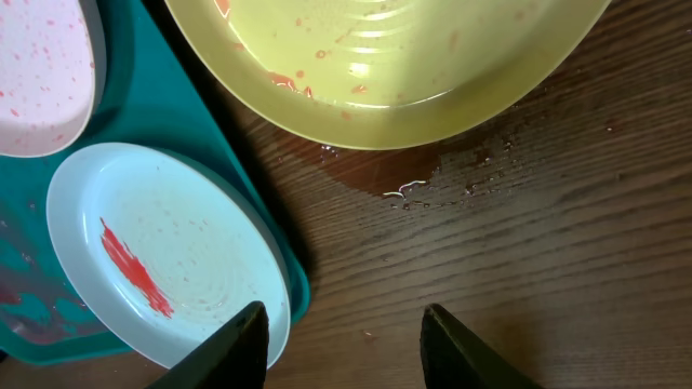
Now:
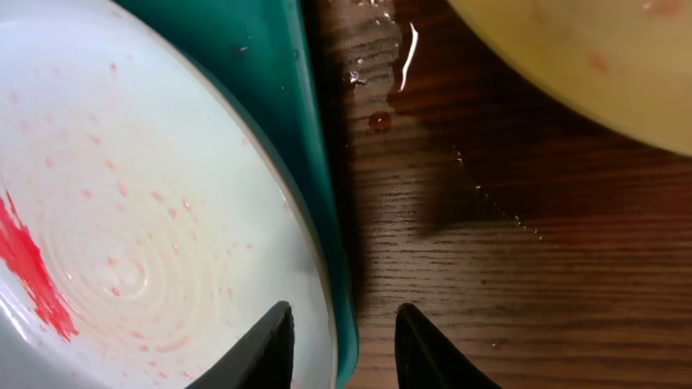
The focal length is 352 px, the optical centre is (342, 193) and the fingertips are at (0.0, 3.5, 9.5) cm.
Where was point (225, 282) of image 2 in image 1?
[234, 258]
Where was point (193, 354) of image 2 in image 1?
[232, 304]
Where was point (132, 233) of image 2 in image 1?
[185, 245]
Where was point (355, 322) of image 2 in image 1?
[305, 268]
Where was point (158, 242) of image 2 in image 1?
[198, 246]
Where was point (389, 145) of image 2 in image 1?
[287, 169]
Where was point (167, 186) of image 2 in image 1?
[194, 216]
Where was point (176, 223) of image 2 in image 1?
[203, 233]
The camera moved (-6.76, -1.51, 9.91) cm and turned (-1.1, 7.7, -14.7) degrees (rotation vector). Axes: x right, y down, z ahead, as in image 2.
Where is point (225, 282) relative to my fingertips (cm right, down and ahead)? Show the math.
Same point in image 1: (234, 258)
Lens distortion: small
Corrected for the turn = (234, 258) rotated by (1.1, -7.7, 14.7) degrees = (167, 217)
Shift in y = 217 - 282 = -65 px
Pixels from centre = 217 - 193 = 24 px
Depth = (focal length * move down - pixels from centre * move ahead) / shift = (352 * (-1.51) - 24 * 9.91) / (-65) = (-531.52 - 237.84) / (-65) = -769.36 / (-65) = 11.8 cm
Right of the camera = (x - centre x) * depth / focal length = (225 - 342) * 11.8 / 352 = -3.9 cm
Down from the camera = (y - centre y) * depth / focal length = (282 - 193) * 11.8 / 352 = 3.0 cm
From the fingertips = (right, down, depth) - fingertips = (-3.9, 3.0, 11.8) - (0.0, 3.5, 9.5) = (-3.9, -0.5, 2.3) cm
Would the fingertips close on that exact spot? no
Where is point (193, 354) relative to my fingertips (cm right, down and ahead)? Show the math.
Same point in image 1: (232, 304)
Lens distortion: small
Corrected for the turn = (232, 304) rotated by (1.1, -7.7, 14.7) degrees = (153, 264)
Shift in y = 264 - 354 = -90 px
Pixels from centre = 264 - 193 = 71 px
Depth = (focal length * move down - pixels from centre * move ahead) / shift = (352 * (-1.51) - 71 * 9.91) / (-90) = (-531.52 - 703.61) / (-90) = -1235.13 / (-90) = 13.7 cm
Right of the camera = (x - centre x) * depth / focal length = (193 - 342) * 13.7 / 352 = -5.8 cm
Down from the camera = (y - centre y) * depth / focal length = (354 - 193) * 13.7 / 352 = 6.3 cm
From the fingertips = (right, down, depth) - fingertips = (-5.8, 6.3, 13.7) - (0.0, 3.5, 9.5) = (-5.8, 2.8, 4.2) cm
Would the fingertips close on that exact spot? no
